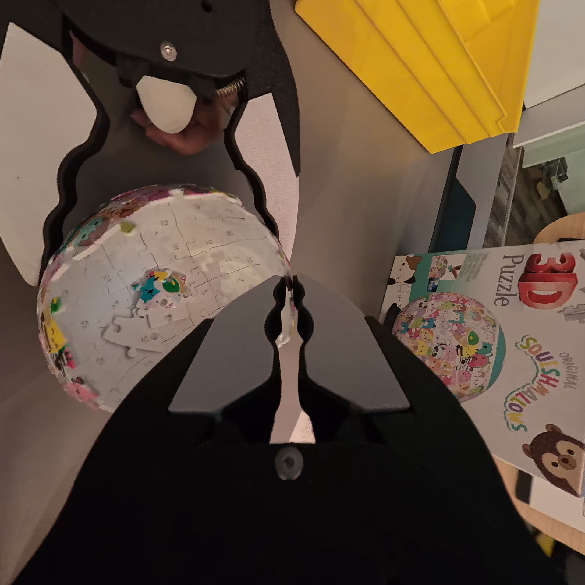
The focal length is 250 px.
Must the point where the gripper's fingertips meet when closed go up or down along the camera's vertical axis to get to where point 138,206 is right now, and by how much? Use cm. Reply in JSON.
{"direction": "up", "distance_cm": 2.6}

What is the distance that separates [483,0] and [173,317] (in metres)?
0.568

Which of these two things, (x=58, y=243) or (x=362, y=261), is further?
(x=362, y=261)

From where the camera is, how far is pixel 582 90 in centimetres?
215.4

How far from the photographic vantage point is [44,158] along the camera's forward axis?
0.302ft

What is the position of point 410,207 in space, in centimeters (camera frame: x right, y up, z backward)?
(17.7, 12.7, -36.7)

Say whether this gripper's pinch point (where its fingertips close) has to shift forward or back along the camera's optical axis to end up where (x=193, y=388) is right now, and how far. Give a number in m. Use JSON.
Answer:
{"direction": "back", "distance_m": 0.075}

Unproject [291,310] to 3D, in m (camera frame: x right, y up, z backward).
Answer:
(-0.001, -0.011, -0.153)

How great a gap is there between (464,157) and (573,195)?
4374 mm

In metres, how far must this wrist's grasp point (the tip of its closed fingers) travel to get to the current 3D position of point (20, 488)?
0.218

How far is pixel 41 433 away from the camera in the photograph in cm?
16.1

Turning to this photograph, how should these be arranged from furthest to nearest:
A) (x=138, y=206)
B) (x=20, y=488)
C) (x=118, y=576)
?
1. (x=20, y=488)
2. (x=138, y=206)
3. (x=118, y=576)

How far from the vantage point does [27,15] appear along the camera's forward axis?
0.078 meters

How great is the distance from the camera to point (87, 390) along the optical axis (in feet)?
0.296

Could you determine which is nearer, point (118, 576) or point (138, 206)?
point (118, 576)

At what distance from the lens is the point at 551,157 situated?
243.7 cm

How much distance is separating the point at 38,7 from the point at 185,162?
4.81 inches

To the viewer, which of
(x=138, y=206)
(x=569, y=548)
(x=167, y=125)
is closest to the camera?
(x=138, y=206)

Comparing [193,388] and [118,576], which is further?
[193,388]

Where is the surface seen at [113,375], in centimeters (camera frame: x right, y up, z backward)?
(-6.9, -3.2, -9.4)

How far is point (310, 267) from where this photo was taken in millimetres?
272

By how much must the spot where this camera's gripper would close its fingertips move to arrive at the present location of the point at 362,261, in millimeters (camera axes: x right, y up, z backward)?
(91, 33, -171)

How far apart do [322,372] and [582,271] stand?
0.849 feet

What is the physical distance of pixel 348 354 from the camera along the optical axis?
80 mm

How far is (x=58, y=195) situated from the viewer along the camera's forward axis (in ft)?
0.321

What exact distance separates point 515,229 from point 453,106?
3.246 metres

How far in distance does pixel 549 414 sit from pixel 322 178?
28.7cm
